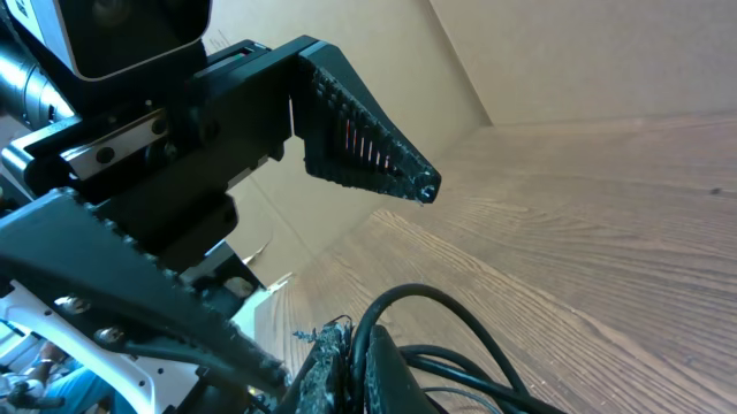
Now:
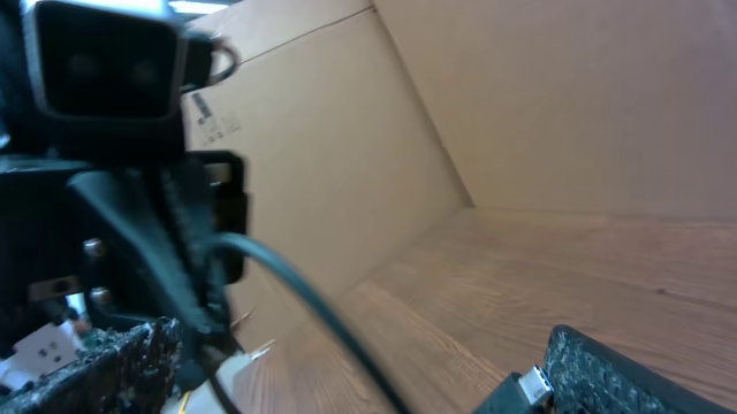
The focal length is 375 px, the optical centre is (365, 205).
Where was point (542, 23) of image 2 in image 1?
out of view
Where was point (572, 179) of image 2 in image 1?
[607, 79]
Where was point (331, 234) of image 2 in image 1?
hidden
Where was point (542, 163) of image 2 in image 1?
[572, 63]
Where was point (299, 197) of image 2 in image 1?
hidden
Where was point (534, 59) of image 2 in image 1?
out of view
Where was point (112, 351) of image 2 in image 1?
on the gripper
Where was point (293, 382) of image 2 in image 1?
[313, 310]
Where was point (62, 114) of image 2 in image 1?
moved
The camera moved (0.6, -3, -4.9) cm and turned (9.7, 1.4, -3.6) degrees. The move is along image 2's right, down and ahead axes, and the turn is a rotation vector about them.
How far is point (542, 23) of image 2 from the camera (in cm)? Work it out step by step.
In image 1: out of view, so can't triangulate
Depth by eye ≈ 59.4 cm
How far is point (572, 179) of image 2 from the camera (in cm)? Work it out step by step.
In image 1: (607, 79)
Lens distortion: small
With the camera's turn undone = (607, 79) rotated by (-9.7, -1.4, 3.6) degrees = (591, 162)
Parallax in x = 591 − 572 = 19 px
Pixels from centre = 591 − 365 = 226 px
Depth = (focal length × move right − pixels from centre × move ahead) / parallax = (375 × 0.6 − 226 × (-4.9)) / 19 = (225 − (-1107.4)) / 19 = 1332.4 / 19 = 70.1 cm
